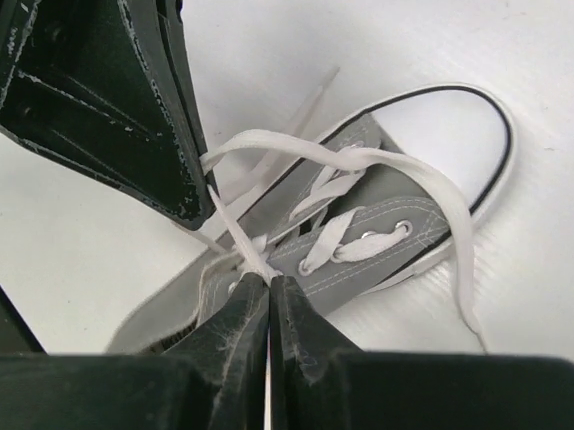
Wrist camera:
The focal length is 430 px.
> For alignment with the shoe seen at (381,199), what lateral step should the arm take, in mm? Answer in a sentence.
The left/right displacement of the shoe seen at (381,199) relative to the tool tip is 52 mm right.
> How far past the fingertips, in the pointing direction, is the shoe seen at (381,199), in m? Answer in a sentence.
Counting only the direction the gripper points, the shoe seen at (381,199) is ahead of the jaw tips by 0.063 m.
